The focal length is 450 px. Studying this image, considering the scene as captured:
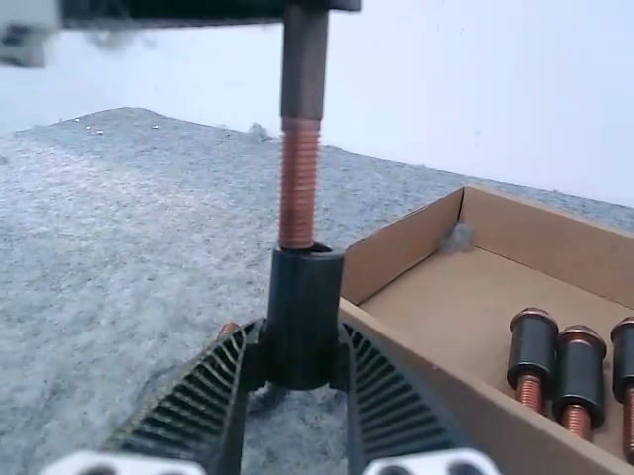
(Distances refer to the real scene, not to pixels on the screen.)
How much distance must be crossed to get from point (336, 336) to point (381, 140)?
405 mm

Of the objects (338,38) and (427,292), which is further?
(338,38)

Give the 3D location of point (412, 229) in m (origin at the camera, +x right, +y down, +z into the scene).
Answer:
(0.063, -0.003, 0.282)

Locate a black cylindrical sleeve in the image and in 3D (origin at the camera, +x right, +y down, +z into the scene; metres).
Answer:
(302, 302), at (-0.002, 0.017, 0.112)

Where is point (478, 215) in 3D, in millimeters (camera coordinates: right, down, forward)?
(113, -13, 306)

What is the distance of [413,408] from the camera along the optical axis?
0.295 ft

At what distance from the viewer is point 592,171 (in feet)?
1.296

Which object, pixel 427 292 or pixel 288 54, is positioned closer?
pixel 288 54

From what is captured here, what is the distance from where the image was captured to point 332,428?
19.2cm

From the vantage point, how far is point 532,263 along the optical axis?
0.954 ft

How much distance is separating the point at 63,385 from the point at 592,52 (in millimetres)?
431

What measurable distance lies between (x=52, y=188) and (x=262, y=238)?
23.7 centimetres

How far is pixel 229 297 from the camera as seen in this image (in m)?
0.274

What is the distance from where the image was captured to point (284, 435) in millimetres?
191

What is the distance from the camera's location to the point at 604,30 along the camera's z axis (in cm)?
34.9

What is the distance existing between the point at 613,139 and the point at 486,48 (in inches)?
5.17

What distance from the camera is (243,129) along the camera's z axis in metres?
0.599

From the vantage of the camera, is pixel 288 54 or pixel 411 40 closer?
pixel 288 54
